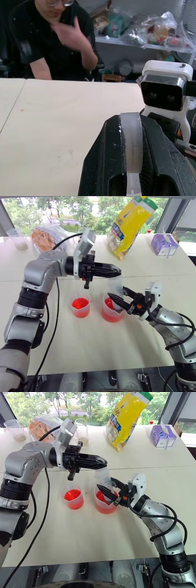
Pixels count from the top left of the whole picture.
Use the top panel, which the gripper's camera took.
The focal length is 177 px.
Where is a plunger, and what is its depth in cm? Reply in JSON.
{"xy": [131, 142], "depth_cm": 7.8}
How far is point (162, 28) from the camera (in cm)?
138.7
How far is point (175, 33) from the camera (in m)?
1.43
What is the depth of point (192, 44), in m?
1.45
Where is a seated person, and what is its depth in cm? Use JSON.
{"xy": [53, 40], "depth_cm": 83.4}
